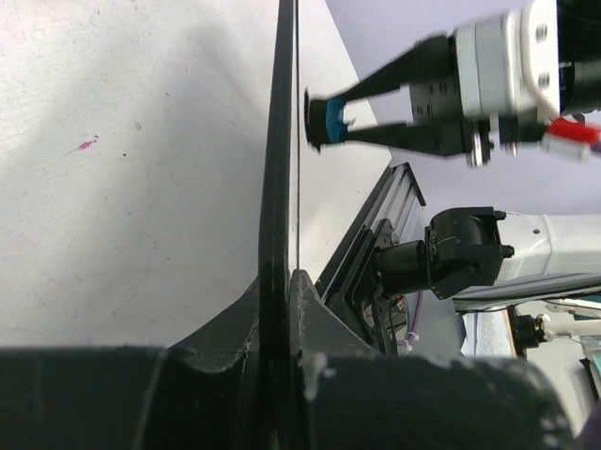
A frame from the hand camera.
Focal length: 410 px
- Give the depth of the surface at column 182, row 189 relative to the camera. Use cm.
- Maybe 28.6 cm.
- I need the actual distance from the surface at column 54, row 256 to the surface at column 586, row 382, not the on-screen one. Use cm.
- I get 291.3 cm.
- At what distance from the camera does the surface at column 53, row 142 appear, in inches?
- About 8.5 in from the camera.
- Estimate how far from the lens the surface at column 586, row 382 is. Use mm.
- About 2321 mm.
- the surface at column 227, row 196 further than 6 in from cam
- yes
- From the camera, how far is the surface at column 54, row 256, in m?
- That's 0.202 m.
